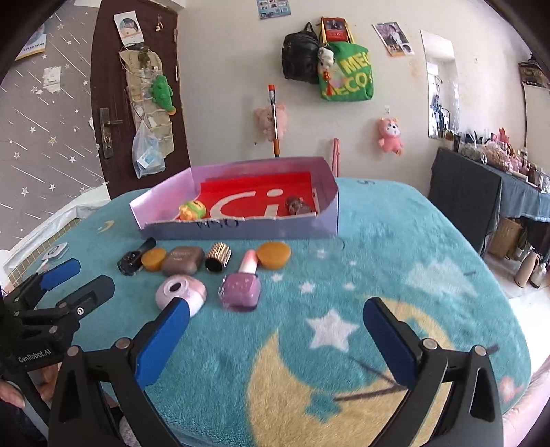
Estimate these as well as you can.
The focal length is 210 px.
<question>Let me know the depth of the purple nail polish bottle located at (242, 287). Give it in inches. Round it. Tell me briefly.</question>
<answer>7 inches or so.</answer>
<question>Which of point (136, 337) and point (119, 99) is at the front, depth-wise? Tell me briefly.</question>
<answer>Pretty sure it's point (136, 337).</answer>
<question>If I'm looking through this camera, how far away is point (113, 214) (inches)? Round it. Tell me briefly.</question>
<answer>Somewhere near 18 inches.</answer>
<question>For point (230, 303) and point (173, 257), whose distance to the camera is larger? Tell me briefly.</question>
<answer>point (173, 257)</answer>
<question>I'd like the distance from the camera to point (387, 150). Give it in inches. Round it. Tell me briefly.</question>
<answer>I'd estimate 43 inches.</answer>
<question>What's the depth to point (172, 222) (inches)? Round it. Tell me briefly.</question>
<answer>Depth: 11 inches.</answer>
